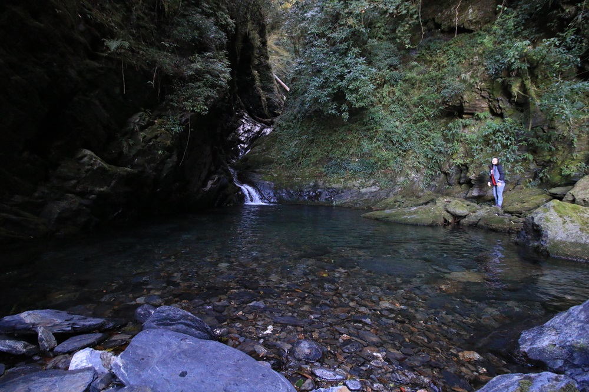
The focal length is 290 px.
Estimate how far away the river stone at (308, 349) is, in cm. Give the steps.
Edge pixels: (292, 349), (324, 349)
Real size: about 28.1 cm
Size in pixels = 324 - 292 = 32 px
Distance = focal length * real size / size in pixels = 290 * 28.1 / 32 = 254.7 cm
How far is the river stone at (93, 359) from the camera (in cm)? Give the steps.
Edge pixels: (70, 360), (111, 366)
Real size: about 31.0 cm
Size in pixels = sqrt((111 - 70)^2 + (366 - 360)^2) = 41 px
Distance = focal length * real size / size in pixels = 290 * 31.0 / 41 = 219.3 cm
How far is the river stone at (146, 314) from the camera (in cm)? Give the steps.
Edge pixels: (151, 305), (136, 320)
Real size: about 22.3 cm
Size in pixels = sqrt((151 - 136)^2 + (320 - 305)^2) = 21 px
Distance = focal length * real size / size in pixels = 290 * 22.3 / 21 = 308.0 cm
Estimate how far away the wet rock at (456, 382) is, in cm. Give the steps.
Edge pixels: (441, 372), (470, 390)
Real size: about 26.6 cm
Size in pixels = sqrt((470 - 441)^2 + (390 - 372)^2) = 34 px
Distance = focal length * real size / size in pixels = 290 * 26.6 / 34 = 226.9 cm
